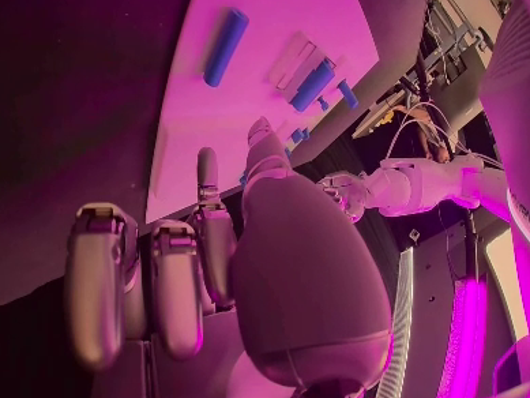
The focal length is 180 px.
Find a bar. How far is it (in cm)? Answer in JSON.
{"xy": [226, 45], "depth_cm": 10.7}
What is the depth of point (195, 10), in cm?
8.7
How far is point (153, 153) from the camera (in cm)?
18.3
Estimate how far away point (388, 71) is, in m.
0.38
